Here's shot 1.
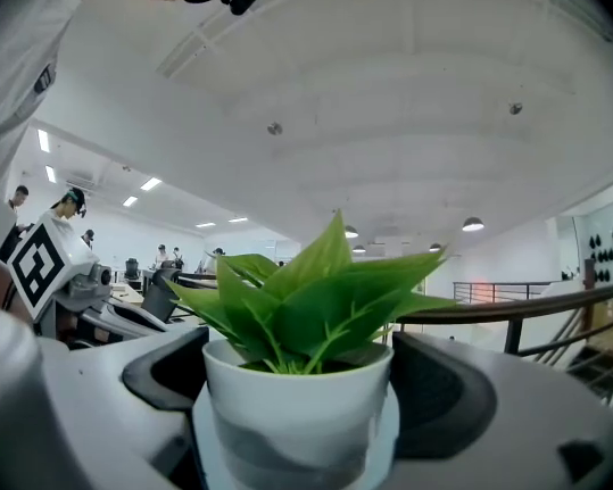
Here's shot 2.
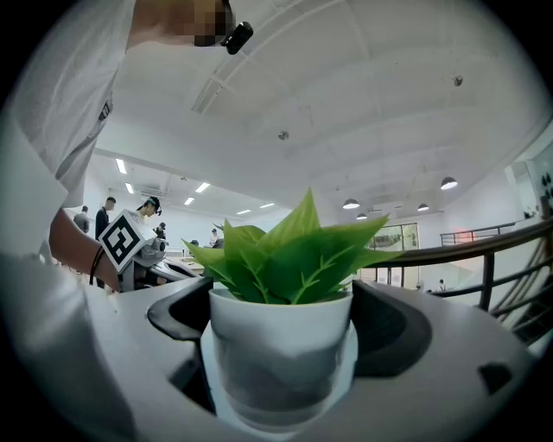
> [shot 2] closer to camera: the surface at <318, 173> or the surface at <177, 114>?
the surface at <177, 114>
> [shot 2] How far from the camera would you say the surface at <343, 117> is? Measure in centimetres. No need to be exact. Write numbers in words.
two hundred twenty-six centimetres
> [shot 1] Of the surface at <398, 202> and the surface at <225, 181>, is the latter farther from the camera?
no
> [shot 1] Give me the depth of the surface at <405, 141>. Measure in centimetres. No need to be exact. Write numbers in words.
two hundred seventy-two centimetres
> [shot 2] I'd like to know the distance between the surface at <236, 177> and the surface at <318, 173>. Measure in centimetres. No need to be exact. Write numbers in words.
three hundred four centimetres
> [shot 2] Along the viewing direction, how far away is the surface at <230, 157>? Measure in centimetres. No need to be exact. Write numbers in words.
two hundred forty-five centimetres
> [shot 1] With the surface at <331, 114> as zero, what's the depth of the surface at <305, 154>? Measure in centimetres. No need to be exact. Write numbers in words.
one hundred one centimetres
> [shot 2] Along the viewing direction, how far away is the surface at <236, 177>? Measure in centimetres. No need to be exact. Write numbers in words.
two hundred fifty-eight centimetres
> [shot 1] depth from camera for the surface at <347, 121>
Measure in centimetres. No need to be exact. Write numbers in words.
two hundred fifty-one centimetres
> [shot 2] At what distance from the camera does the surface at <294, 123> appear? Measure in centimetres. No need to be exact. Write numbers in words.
two hundred fifty-one centimetres
